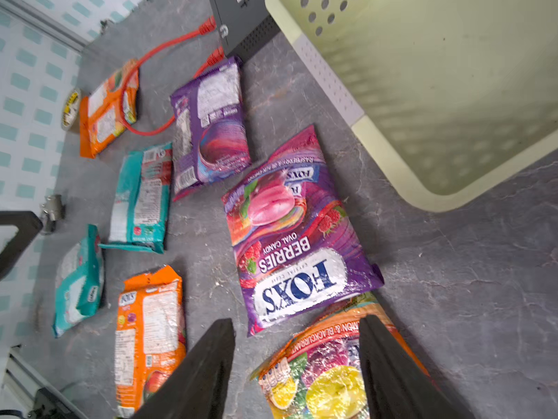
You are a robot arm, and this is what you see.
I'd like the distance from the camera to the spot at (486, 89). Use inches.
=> Approximately 6.4 in.
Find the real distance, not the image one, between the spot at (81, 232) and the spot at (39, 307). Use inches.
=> Approximately 8.0 in.
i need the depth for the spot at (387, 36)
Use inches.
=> Approximately 8.1 in.
